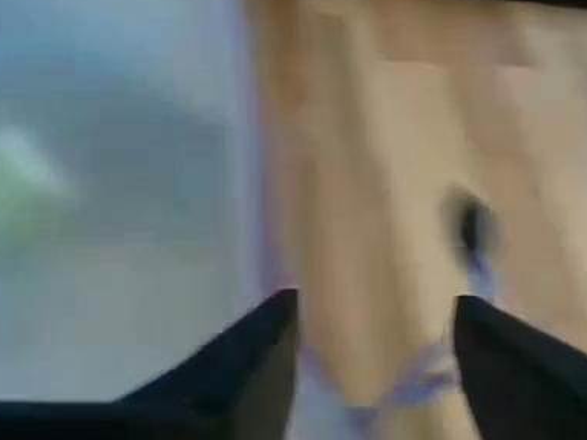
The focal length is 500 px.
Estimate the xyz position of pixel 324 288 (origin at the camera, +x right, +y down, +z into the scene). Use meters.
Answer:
(0.014, 0.031, 0.222)

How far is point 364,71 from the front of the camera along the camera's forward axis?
0.306 metres

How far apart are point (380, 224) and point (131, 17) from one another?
7.44 inches

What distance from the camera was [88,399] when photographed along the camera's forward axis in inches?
7.06

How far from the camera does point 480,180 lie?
0.272 metres

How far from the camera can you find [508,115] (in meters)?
0.305

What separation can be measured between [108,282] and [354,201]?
0.397 ft

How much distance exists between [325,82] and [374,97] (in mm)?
31

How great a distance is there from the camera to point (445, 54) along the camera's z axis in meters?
0.328

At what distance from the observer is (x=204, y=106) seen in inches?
10.59

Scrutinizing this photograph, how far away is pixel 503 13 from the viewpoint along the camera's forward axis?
36.6 cm

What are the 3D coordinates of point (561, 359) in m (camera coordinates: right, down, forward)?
(0.040, 0.021, 0.070)

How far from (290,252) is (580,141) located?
20.5 centimetres

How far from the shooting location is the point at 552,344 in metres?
0.077

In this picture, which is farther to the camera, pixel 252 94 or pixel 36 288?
pixel 252 94

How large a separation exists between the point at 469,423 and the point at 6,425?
20.0cm

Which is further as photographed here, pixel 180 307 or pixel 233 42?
pixel 233 42

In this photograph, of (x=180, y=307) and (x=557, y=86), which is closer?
(x=180, y=307)

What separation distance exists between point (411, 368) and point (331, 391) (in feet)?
0.120

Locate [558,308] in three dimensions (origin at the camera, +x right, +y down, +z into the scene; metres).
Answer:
(0.130, 0.044, 0.233)

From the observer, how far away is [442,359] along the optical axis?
0.211m
